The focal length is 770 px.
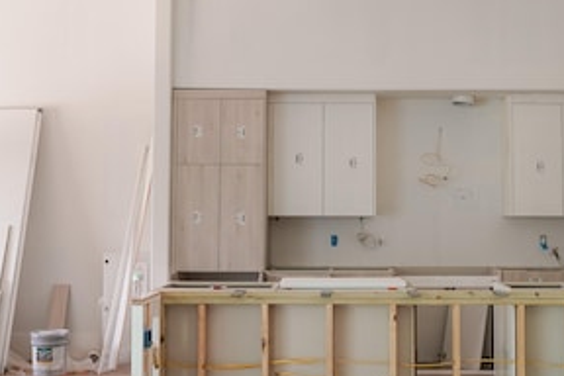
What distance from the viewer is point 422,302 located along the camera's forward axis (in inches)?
182

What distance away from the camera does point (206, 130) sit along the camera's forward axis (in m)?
6.63

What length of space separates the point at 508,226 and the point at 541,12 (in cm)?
195

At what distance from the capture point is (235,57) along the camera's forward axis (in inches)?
263

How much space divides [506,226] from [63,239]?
4058mm

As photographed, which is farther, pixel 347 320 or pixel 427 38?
pixel 427 38

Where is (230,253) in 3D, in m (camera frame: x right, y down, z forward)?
(-0.43, 0.55, 6.59)

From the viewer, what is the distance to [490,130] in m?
7.05

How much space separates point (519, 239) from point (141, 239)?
3442 millimetres

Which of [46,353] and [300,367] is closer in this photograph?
[300,367]

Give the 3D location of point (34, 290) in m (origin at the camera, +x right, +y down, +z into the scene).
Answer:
(-2.23, 0.93, 7.22)

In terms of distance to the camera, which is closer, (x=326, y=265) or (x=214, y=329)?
(x=214, y=329)

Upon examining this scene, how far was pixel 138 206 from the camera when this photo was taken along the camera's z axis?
7018 mm

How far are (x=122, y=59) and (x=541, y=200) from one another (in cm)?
400

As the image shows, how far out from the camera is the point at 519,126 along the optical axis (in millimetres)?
6591

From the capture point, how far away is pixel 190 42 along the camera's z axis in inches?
264

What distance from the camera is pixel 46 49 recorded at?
7302mm

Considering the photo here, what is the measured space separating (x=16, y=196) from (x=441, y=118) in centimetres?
388

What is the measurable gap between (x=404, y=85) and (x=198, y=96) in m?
1.77

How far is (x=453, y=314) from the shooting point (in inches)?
184

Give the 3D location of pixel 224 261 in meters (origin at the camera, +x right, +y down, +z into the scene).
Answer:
(-0.48, 0.62, 6.60)
